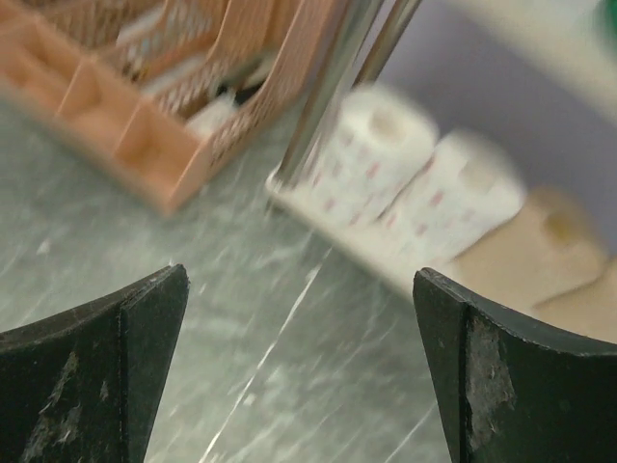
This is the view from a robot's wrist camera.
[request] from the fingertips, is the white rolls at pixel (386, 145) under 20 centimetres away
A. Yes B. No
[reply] B. No
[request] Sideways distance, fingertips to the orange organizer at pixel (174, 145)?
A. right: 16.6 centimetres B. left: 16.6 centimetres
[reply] B. left: 16.6 centimetres
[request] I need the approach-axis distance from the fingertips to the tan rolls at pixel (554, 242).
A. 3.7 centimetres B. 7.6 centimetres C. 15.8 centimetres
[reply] C. 15.8 centimetres
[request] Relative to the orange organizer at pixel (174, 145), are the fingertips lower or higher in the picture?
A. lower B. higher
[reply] A. lower
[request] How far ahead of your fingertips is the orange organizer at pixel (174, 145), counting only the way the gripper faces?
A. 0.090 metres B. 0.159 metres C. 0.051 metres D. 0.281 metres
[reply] D. 0.281 metres
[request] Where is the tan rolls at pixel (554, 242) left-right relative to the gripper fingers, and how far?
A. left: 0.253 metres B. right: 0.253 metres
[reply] B. right: 0.253 metres
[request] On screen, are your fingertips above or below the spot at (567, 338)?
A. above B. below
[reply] A. above
